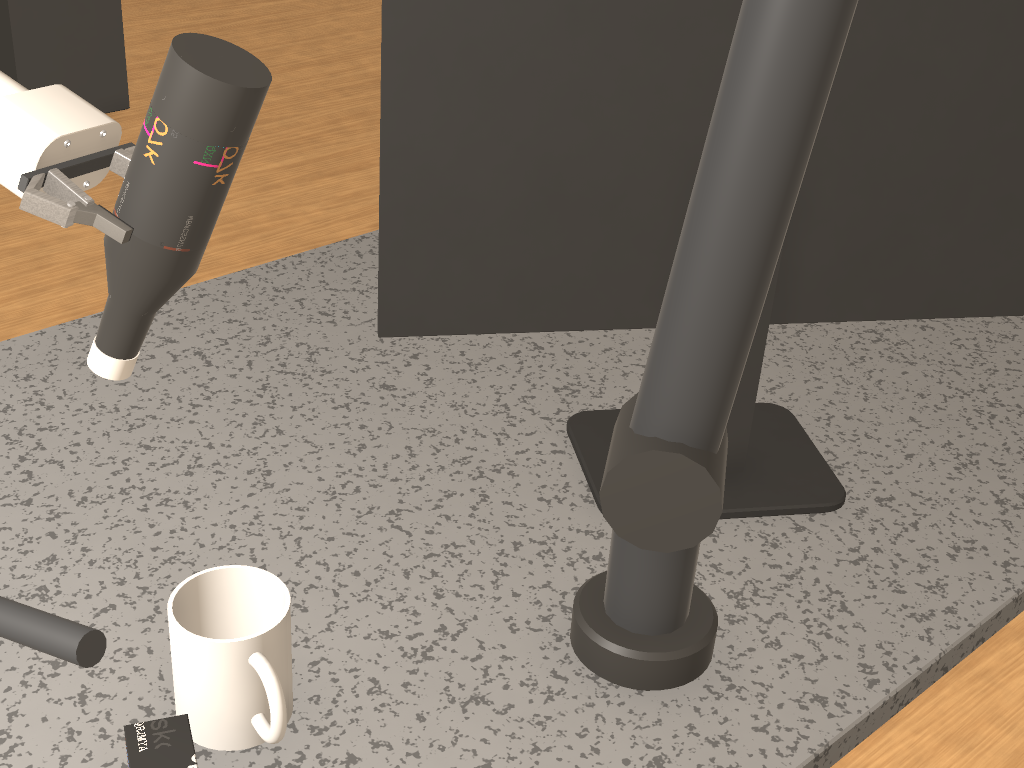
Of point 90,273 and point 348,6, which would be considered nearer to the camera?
point 90,273

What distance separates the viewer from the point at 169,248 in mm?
823

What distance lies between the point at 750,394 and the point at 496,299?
235 millimetres

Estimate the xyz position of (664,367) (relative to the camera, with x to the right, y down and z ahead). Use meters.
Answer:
(0.096, -0.010, 0.857)

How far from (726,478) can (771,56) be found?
50.8 cm

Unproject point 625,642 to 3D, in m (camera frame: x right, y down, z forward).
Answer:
(0.079, 0.180, 0.947)

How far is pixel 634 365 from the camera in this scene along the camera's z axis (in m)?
1.364

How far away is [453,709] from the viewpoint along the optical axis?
3.048 ft

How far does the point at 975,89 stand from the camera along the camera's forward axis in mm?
1072

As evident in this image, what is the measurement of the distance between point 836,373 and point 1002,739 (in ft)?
2.660

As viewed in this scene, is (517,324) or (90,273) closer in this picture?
(517,324)

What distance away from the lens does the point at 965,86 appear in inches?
42.07

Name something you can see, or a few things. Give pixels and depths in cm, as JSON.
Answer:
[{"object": "monitor", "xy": [604, 158], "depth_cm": 104.3}, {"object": "mug", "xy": [232, 668], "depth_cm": 84.9}]

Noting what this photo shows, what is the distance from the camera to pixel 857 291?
1147mm

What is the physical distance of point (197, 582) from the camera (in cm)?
89.4

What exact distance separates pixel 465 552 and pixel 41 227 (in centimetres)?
238.7

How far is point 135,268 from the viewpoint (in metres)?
0.829

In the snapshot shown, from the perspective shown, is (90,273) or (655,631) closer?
(655,631)
